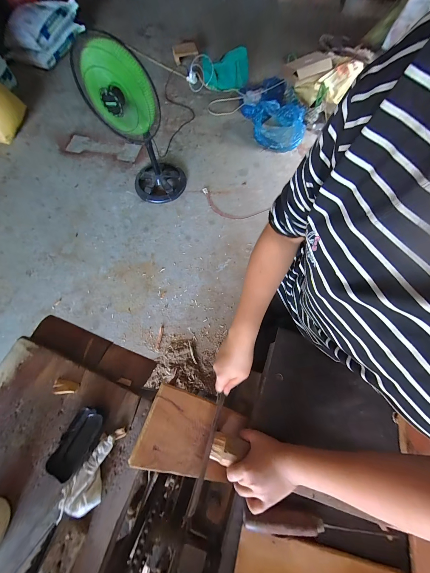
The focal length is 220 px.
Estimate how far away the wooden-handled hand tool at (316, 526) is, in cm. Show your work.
Opposite edges: (243, 517), (394, 538)
Actual size across the view: about 26.6 cm
Size in the image = sqrt((394 - 243)^2 + (538 - 517)^2) = 152 px
Distance from the camera = focal length * actual size / size in the image = 220 * 26.6 / 152 = 38.5 cm
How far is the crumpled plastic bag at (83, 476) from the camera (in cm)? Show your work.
Opposite edges: (110, 435), (56, 524)
Actual size across the view: about 17.8 cm
Size in the image = sqrt((110 - 56)^2 + (524 - 435)^2) = 104 px
Distance from the camera = focal length * actual size / size in the image = 220 * 17.8 / 104 = 37.7 cm
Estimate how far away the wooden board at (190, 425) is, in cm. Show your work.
Opposite edges: (133, 448), (227, 479)
Actual size across the view: about 19.2 cm
Size in the image = sqrt((227 - 133)^2 + (479 - 448)^2) = 99 px
Distance from the camera = focal length * actual size / size in the image = 220 * 19.2 / 99 = 42.7 cm
